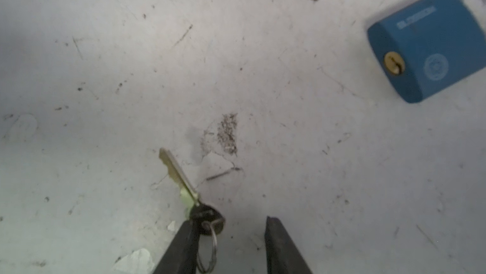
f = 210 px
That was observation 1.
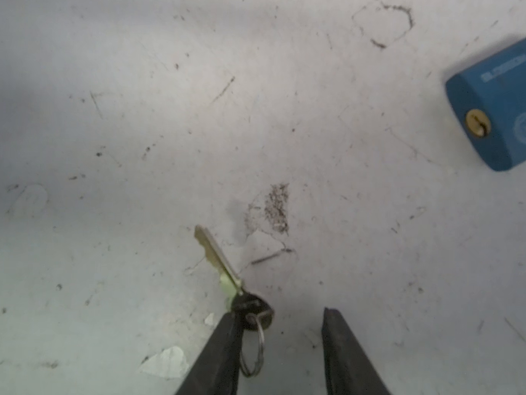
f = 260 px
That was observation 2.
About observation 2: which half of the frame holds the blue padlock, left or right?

right

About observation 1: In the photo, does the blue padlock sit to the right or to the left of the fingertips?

right

